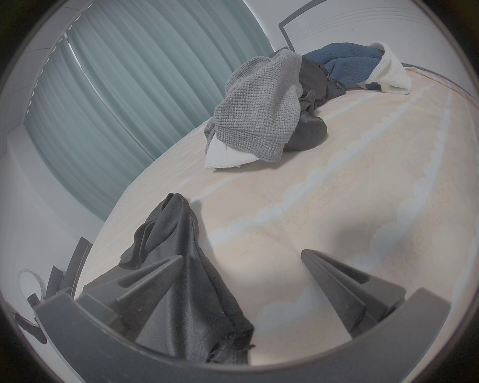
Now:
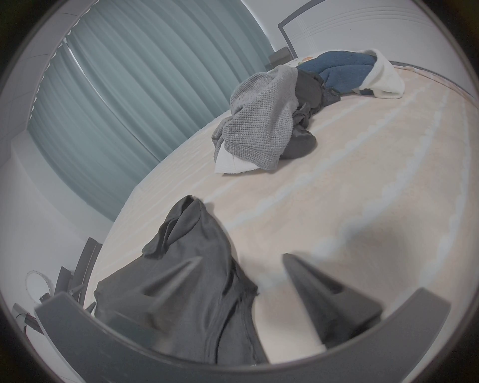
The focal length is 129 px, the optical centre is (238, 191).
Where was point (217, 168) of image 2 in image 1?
[208, 162]
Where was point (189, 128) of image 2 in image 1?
[185, 127]
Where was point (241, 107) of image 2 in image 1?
[237, 86]
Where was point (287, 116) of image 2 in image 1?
[293, 98]
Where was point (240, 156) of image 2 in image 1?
[234, 144]
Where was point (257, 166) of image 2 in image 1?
[256, 157]
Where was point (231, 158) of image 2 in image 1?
[223, 149]
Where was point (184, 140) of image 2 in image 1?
[179, 139]
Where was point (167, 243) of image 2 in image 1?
[145, 250]
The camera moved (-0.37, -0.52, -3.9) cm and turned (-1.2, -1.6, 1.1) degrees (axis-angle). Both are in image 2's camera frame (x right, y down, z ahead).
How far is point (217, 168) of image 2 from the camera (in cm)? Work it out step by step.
Same point in image 1: (208, 162)
Lens distortion: small
With the camera's turn undone = (208, 162) rotated by (1.2, 1.6, -1.1) degrees = (211, 160)
Parallax in y = 160 − 168 = -8 px, too small to triangulate
Depth by eye ≈ 22.5 cm
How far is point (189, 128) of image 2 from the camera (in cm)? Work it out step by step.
Same point in image 1: (185, 127)
Lens distortion: too large to triangulate
Depth by eye ≈ 121.3 cm
